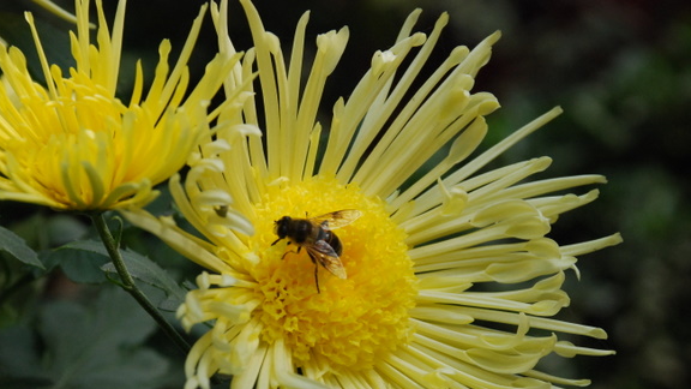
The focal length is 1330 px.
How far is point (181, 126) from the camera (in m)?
0.210
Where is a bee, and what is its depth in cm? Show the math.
Pixel: (318, 238)
Edge pixels: (275, 221), (341, 249)
Size in pixels = sqrt((341 - 275)^2 + (249 - 221)^2) = 72 px
Physical size ≈ 1.3 cm
Distance from the camera = focal length * physical size / size in pixels = 1330 * 1.3 / 72 = 24.0 cm
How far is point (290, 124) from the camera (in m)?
0.250
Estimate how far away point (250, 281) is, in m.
0.243
